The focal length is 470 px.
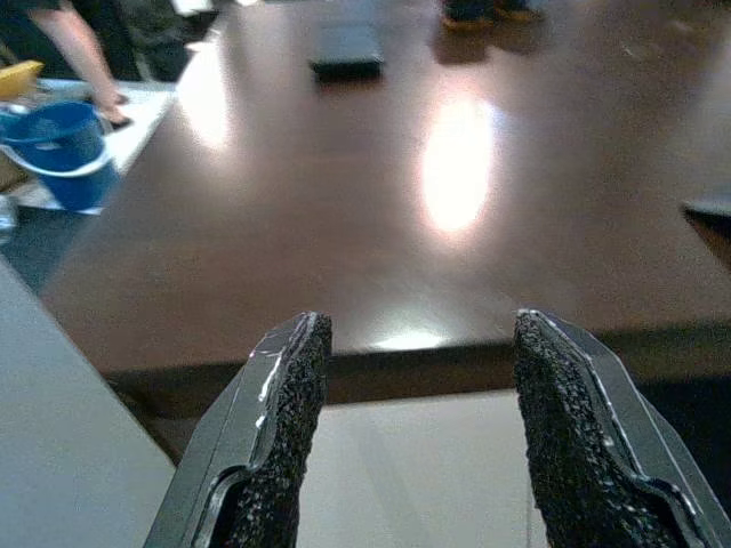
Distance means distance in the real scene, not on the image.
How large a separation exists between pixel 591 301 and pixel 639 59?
32.6 centimetres

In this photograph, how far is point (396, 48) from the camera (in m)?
0.48

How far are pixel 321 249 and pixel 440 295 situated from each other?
7.0 cm

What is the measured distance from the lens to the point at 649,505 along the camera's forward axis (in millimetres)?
60

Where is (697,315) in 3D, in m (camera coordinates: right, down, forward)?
(0.146, 0.017, 0.197)

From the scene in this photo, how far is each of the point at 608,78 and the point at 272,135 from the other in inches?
11.27

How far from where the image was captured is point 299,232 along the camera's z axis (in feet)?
0.86

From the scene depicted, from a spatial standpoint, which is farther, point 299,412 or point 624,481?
point 299,412

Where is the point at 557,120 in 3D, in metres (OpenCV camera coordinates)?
(0.145, -0.116, 0.338)

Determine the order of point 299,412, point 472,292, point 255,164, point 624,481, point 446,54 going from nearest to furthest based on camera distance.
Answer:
point 624,481
point 299,412
point 472,292
point 255,164
point 446,54

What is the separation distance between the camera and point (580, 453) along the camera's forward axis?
2.77 inches

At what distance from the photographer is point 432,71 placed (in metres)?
0.42

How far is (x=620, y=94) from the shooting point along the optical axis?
1.189 ft

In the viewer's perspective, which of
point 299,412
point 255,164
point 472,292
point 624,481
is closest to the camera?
point 624,481

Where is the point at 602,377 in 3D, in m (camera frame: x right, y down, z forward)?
(0.040, 0.017, 0.076)

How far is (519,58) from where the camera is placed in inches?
17.08

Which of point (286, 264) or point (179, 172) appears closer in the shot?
point (286, 264)

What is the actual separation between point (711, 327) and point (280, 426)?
0.670 ft

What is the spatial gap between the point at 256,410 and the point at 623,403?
0.189 ft

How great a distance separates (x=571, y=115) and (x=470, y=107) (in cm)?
7.6

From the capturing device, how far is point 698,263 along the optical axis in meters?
0.22

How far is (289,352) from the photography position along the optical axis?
88 mm
